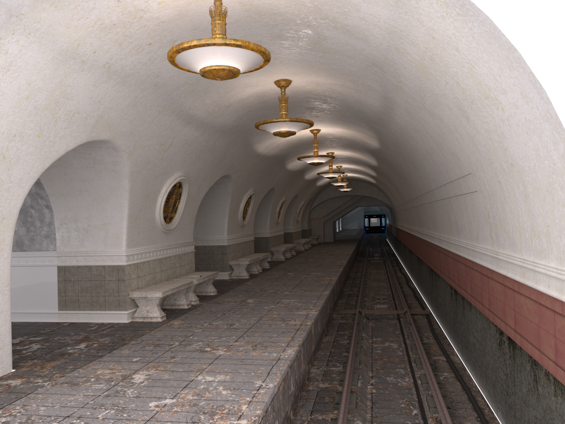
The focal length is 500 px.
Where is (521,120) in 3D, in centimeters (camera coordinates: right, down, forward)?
(187, -72, 394)

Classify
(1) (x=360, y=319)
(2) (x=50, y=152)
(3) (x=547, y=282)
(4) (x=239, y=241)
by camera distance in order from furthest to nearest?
(4) (x=239, y=241) > (1) (x=360, y=319) > (2) (x=50, y=152) > (3) (x=547, y=282)

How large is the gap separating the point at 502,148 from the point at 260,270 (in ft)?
39.1

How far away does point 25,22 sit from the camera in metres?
4.46

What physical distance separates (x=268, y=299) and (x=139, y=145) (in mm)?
4342

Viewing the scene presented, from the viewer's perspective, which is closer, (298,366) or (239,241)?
(298,366)

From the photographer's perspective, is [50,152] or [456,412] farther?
[456,412]

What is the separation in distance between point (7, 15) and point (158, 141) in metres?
4.14

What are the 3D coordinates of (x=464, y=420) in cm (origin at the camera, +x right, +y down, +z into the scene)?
(236, 272, 652)

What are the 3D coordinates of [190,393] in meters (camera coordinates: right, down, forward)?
(-0.90, 1.77, 4.88)

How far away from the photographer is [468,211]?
7364 millimetres

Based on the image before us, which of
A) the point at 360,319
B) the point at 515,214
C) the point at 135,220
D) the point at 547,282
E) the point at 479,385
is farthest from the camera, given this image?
the point at 360,319

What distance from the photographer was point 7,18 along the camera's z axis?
428cm

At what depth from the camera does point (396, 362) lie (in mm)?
9637

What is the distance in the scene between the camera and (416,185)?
13111mm

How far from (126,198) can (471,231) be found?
5482 mm

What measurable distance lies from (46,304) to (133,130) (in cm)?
365

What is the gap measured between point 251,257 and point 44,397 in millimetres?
10849

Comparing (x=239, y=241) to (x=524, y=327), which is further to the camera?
(x=239, y=241)

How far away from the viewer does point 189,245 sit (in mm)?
11405

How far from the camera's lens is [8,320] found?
5.75 meters

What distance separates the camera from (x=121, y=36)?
5446 mm

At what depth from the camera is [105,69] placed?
5.82 meters
